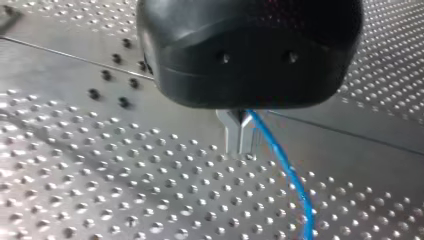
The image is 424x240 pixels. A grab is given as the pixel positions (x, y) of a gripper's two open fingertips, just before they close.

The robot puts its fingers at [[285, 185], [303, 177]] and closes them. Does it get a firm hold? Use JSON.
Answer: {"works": true}

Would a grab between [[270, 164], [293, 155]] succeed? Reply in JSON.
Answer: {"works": true}

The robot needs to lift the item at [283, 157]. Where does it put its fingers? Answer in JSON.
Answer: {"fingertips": [[272, 168], [295, 157]]}

